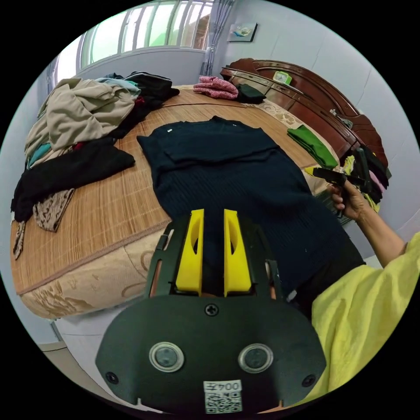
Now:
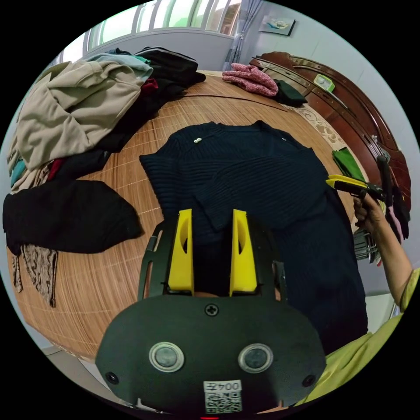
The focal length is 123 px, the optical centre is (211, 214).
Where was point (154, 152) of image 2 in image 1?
[144, 136]
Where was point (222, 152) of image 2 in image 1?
[182, 132]
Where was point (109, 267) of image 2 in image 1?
[112, 183]
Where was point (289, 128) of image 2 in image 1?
[243, 118]
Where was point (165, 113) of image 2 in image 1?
[149, 117]
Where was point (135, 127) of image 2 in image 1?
[131, 126]
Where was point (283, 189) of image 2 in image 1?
[218, 142]
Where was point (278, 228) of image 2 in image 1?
[211, 156]
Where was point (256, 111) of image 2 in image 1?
[215, 110]
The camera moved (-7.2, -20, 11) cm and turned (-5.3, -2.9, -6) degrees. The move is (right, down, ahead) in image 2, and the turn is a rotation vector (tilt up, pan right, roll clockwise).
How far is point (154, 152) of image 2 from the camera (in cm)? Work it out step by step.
Same point in image 1: (144, 136)
Lens distortion: too large to triangulate
Depth ≈ 21.9 cm
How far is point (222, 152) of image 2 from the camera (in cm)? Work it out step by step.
Same point in image 1: (182, 132)
Lens distortion: too large to triangulate
Depth ≈ 23.1 cm
